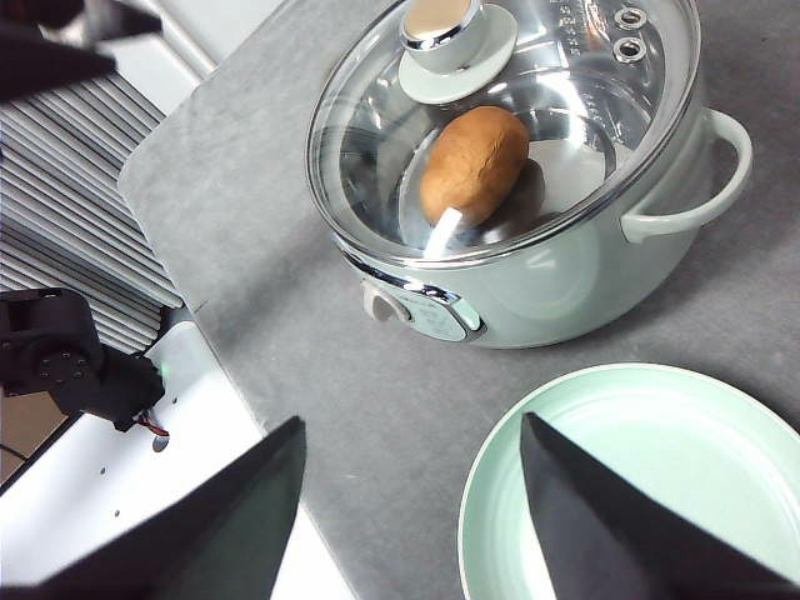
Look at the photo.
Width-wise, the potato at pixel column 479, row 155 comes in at 2.3 in.
